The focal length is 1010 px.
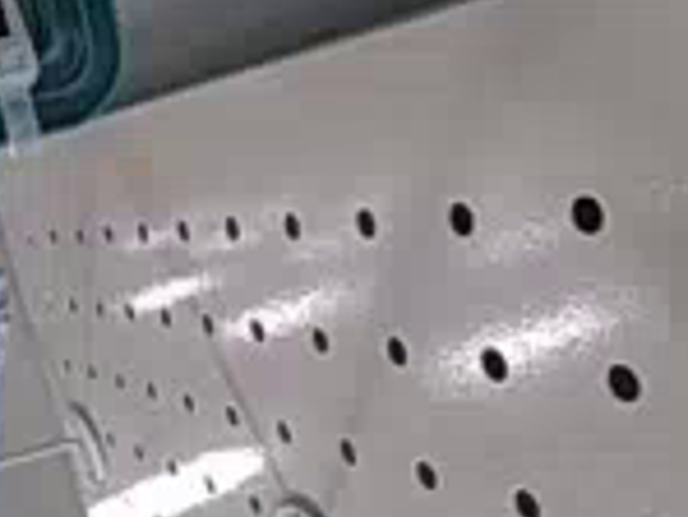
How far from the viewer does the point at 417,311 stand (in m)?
0.217

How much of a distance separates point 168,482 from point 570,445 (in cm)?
20.2

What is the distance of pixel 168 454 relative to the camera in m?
0.354

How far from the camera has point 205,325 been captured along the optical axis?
0.301 metres

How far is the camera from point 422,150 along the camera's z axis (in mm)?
202

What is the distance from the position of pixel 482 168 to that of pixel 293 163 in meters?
0.060

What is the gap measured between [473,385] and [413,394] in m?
0.020

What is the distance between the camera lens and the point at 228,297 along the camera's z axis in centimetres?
28.3

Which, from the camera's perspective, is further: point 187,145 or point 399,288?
point 187,145

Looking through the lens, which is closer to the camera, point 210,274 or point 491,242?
point 491,242

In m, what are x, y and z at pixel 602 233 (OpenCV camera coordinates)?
(0.040, -0.004, 0.175)

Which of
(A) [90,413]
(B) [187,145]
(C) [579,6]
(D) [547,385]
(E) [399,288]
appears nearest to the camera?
(C) [579,6]

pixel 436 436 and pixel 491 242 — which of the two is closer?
pixel 491 242

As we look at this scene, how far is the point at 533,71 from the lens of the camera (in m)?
0.175

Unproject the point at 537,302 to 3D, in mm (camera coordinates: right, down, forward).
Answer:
(33, 8, 190)

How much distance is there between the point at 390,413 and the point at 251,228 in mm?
61

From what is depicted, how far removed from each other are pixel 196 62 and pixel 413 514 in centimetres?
15.9

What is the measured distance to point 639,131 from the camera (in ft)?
0.537

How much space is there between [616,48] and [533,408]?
70 mm

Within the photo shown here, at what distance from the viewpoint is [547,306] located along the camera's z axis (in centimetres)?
18.9

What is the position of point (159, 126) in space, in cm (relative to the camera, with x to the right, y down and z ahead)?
(-5.4, -3.8, 28.8)

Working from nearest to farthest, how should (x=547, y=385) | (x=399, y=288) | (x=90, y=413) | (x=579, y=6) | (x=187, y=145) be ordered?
1. (x=579, y=6)
2. (x=547, y=385)
3. (x=399, y=288)
4. (x=187, y=145)
5. (x=90, y=413)

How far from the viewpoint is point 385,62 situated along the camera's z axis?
20.3cm
